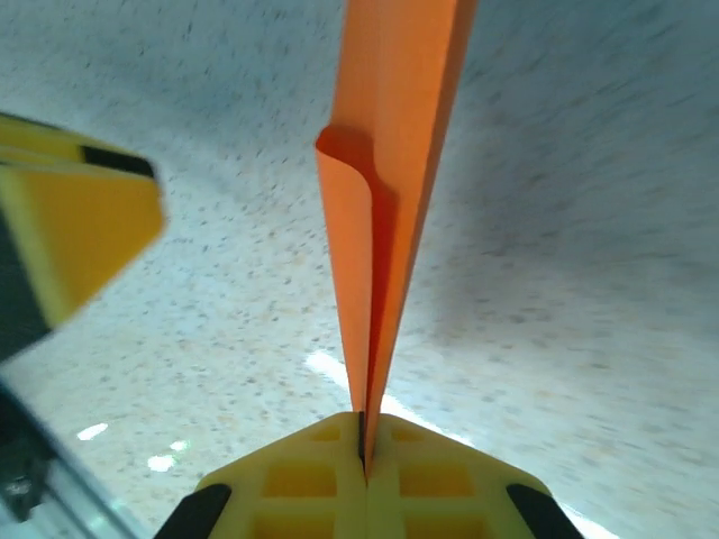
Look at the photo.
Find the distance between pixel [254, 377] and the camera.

Roughly 23.2 cm.

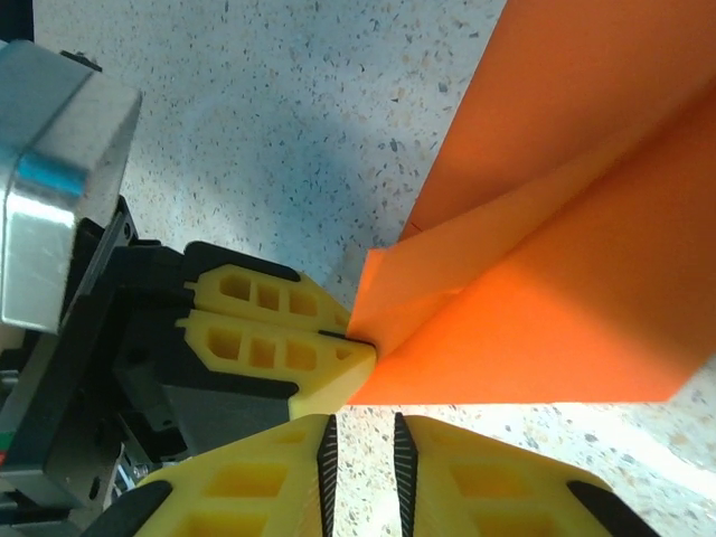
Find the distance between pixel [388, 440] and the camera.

Roughly 18.1 cm.

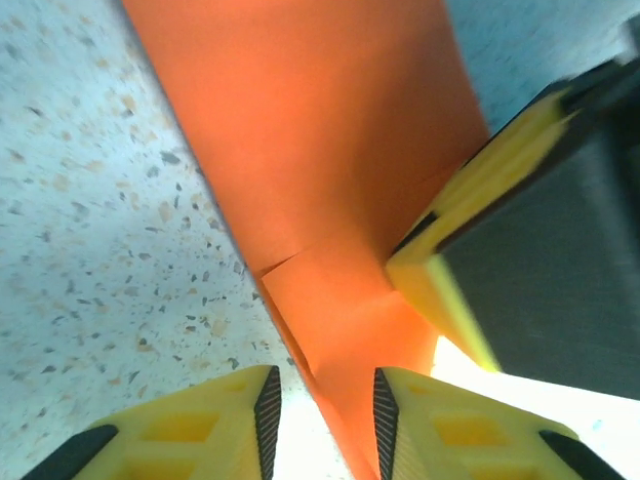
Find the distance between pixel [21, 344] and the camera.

Roughly 10.1 cm.

